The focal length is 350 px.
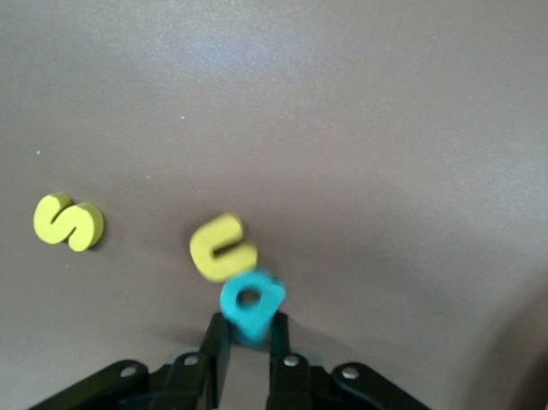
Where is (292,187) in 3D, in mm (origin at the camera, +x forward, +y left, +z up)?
(145, -7, 7)

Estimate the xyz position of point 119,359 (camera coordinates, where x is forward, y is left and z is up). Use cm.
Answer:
(16.0, 7.2, -7.2)

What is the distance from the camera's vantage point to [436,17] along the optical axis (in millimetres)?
132

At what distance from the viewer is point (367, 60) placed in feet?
0.44

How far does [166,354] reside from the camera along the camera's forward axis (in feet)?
0.52

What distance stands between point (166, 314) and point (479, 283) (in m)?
0.14

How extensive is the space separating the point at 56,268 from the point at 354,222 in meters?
0.13

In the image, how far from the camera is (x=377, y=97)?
0.14 m

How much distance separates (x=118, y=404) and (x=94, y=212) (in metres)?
0.07

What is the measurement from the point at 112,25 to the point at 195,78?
1.43 inches

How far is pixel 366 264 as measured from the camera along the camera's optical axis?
151 mm

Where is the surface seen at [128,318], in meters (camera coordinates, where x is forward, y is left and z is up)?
(0.156, 0.066, -0.051)

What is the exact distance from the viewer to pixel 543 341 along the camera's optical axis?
158 mm

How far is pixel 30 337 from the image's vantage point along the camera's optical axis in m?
0.16

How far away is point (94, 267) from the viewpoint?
5.95 inches

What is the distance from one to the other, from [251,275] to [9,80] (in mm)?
122

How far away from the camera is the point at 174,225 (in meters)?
0.15

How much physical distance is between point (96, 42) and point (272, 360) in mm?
136
